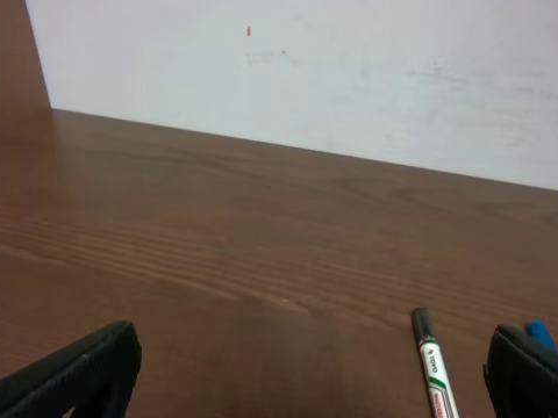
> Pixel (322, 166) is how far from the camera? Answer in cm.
58.6 centimeters
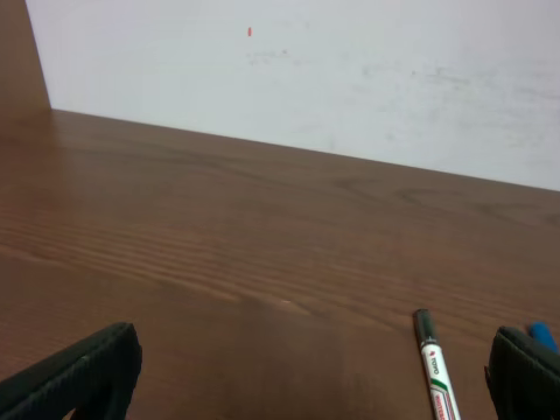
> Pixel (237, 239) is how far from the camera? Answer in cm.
41.3 centimeters
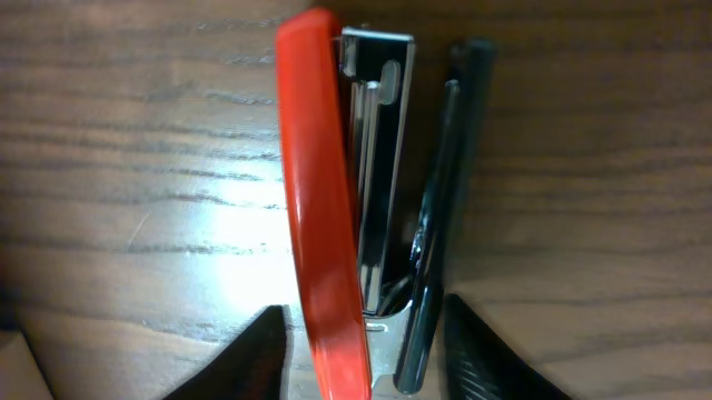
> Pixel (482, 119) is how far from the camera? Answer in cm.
8.3 centimeters
